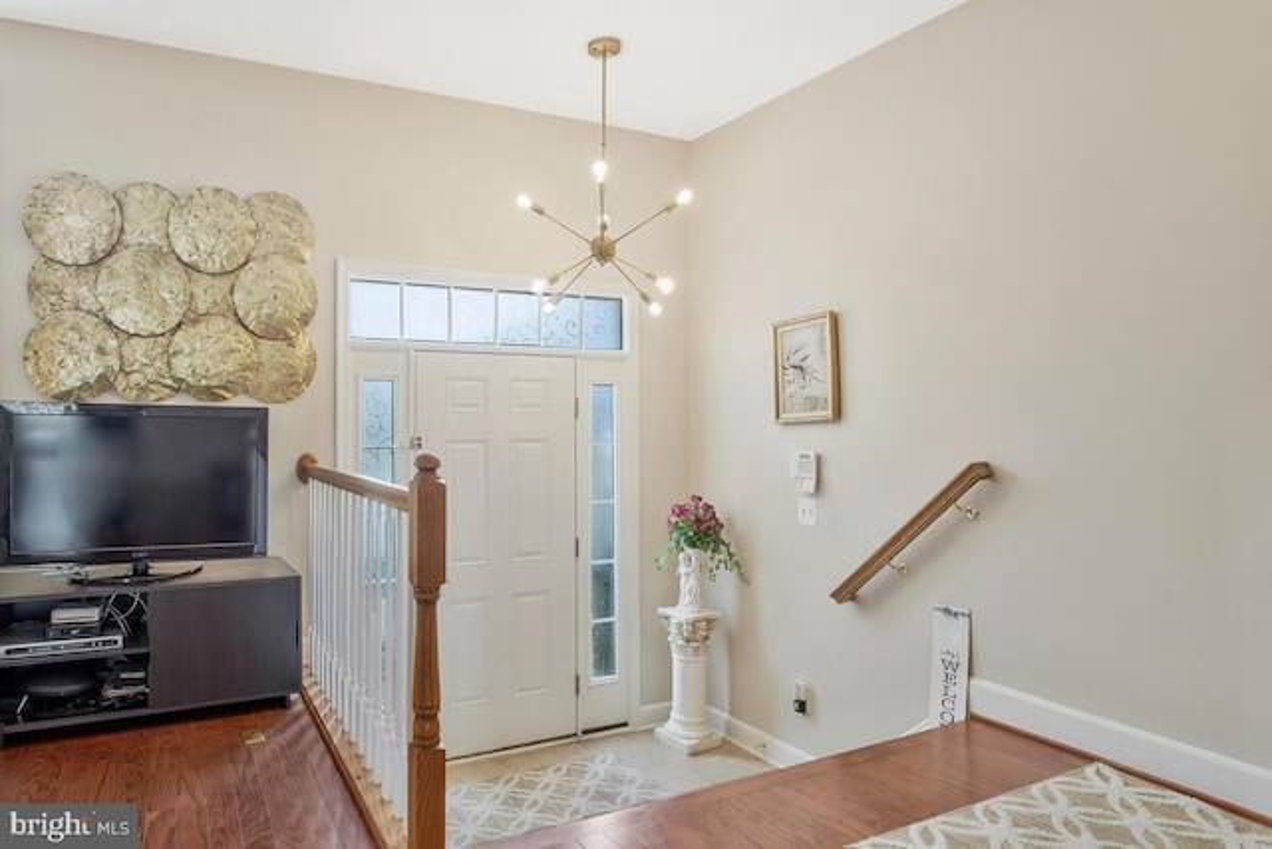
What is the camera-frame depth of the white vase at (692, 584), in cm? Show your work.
Edge pixels: (693, 548), (691, 612)
Actual span parallel to the image plane ~ 31.6 cm
Apparent span = sqrt((693 - 691)**2 + (612 - 548)**2) = 64 px
Focal length ~ 860 px
Depth = focal length * actual span / apparent span = 860 * 31.6 / 64 = 424.6 cm
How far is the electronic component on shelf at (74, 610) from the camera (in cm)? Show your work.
Edge pixels: (50, 614), (104, 611)
Actual span parallel to the image plane ~ 18.2 cm
Apparent span = sqrt((104 - 50)**2 + (614 - 611)**2) = 54 px
Depth = focal length * actual span / apparent span = 860 * 18.2 / 54 = 289.9 cm
